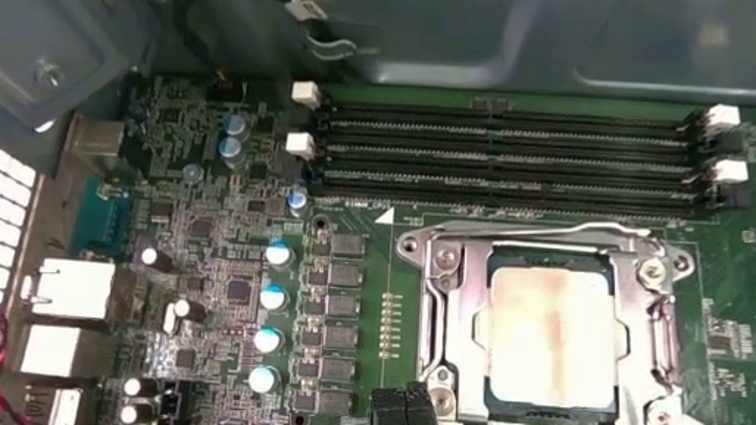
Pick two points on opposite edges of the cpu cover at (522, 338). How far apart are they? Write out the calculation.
Physical size ~ 8.3 cm
Edge pixels: (420, 338), (676, 340)
Apparent size = sqrt((676 - 420)**2 + (340 - 338)**2) = 256 px
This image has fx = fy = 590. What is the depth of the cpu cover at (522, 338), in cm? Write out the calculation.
Depth = focal length * physical size / apparent size = 590 * 8.3 / 256 = 19.1 cm
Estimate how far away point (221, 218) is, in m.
0.211
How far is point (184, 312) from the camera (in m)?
0.188
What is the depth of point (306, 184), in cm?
20.9
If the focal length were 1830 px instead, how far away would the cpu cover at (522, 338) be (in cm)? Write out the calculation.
Depth = focal length * physical size / apparent size = 1830 * 8.3 / 256 = 59.3 cm
